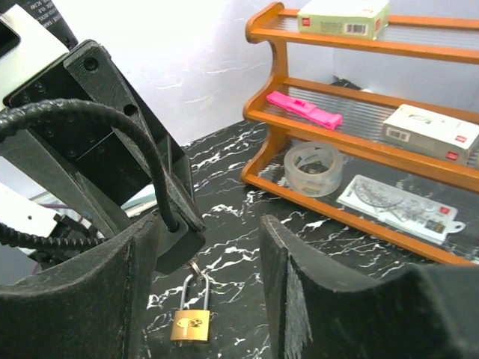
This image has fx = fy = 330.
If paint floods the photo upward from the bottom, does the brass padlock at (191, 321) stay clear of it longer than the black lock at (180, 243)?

No.

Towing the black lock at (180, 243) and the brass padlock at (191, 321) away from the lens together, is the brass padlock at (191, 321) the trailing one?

No.

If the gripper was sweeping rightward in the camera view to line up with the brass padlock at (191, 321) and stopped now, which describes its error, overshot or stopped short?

Overshot.

